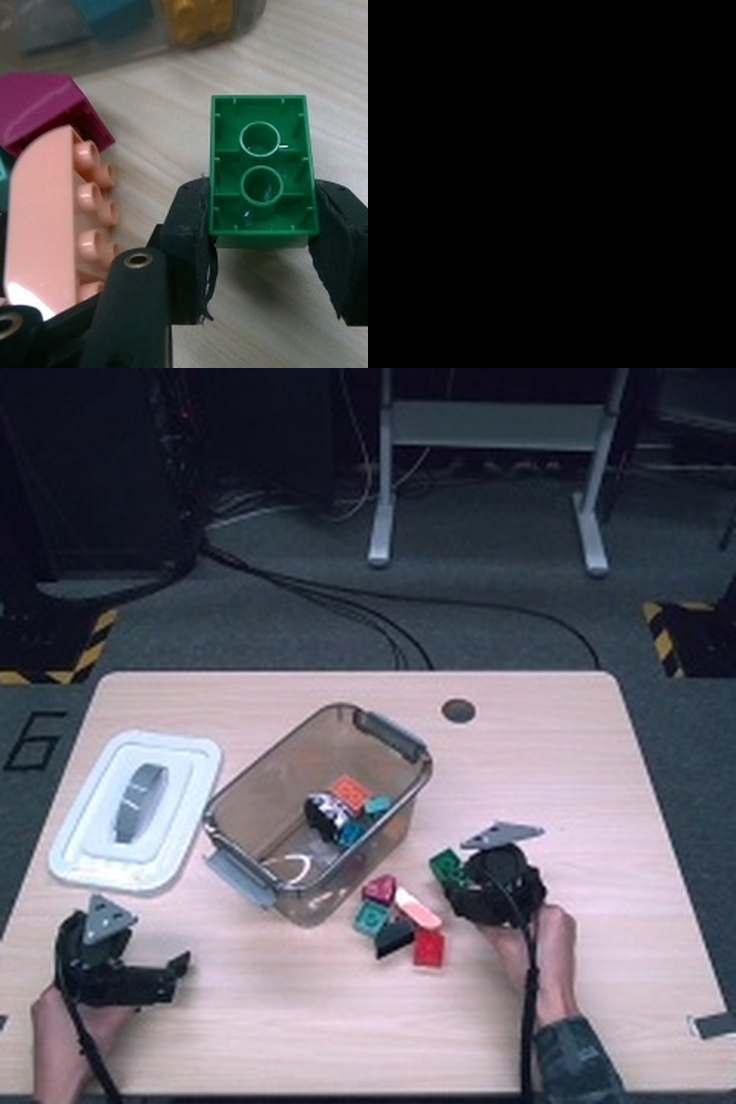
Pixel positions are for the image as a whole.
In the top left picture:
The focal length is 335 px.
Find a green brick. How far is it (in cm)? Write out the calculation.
Location: (261, 163)
Opposite edges: (210, 167), (312, 167)
Size in pixels = 312 - 210 = 102 px
Real size ≈ 2.8 cm
Distance from the camera = focal length * real size / size in pixels = 335 * 2.8 / 102 = 9.2 cm
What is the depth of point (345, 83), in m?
0.155
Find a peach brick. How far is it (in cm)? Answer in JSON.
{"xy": [52, 215], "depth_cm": 9.8}
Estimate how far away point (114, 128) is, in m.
0.147
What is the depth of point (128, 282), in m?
0.061
